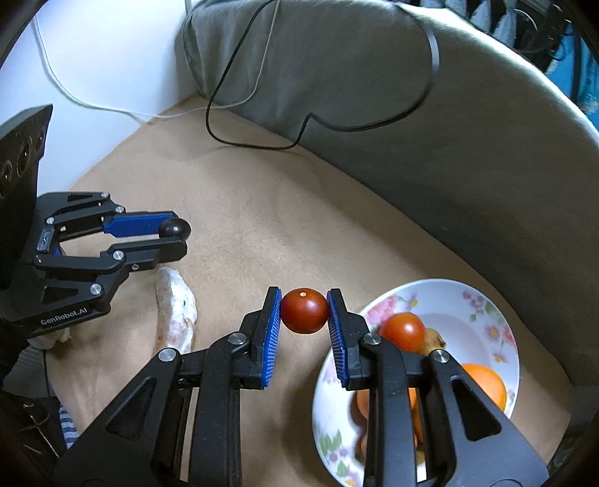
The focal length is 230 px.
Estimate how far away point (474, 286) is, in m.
0.179
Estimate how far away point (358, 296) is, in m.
0.178
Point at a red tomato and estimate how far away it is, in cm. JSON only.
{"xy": [304, 311], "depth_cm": 10.4}
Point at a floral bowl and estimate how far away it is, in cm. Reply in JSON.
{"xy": [483, 299], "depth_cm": 14.2}
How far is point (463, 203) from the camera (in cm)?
15.9
